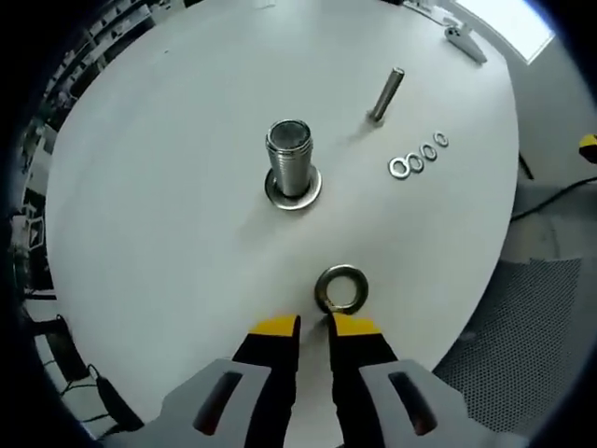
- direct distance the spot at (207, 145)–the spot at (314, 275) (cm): 13.5
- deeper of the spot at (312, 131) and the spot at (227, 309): spot at (312, 131)
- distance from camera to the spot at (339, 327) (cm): 8.9
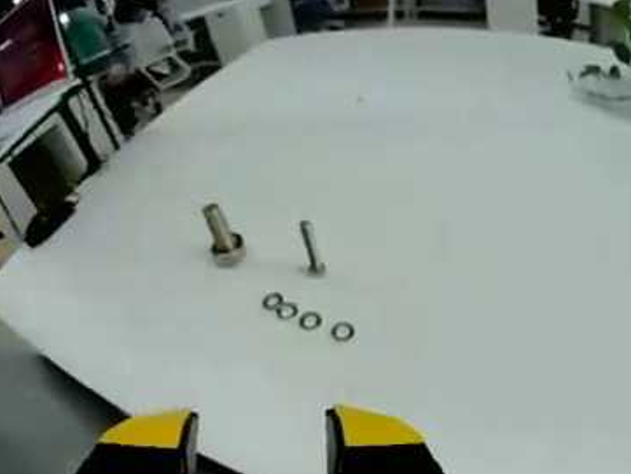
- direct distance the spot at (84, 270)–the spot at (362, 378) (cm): 37.5
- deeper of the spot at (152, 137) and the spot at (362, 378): spot at (152, 137)
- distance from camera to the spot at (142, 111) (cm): 228.2
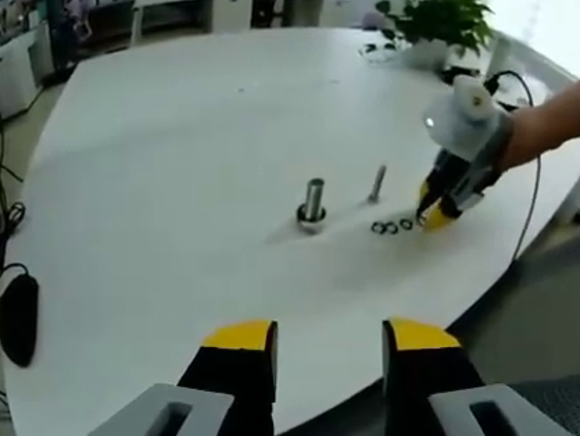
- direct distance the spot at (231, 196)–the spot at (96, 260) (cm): 19.7
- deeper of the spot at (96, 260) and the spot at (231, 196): spot at (231, 196)
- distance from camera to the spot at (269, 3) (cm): 305.8
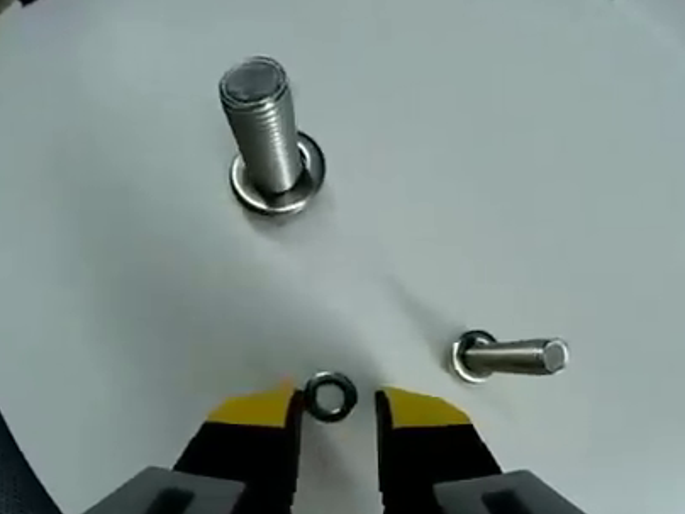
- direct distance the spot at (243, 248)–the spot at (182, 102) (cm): 8.8
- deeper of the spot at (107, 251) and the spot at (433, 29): spot at (433, 29)
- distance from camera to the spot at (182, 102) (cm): 15.8
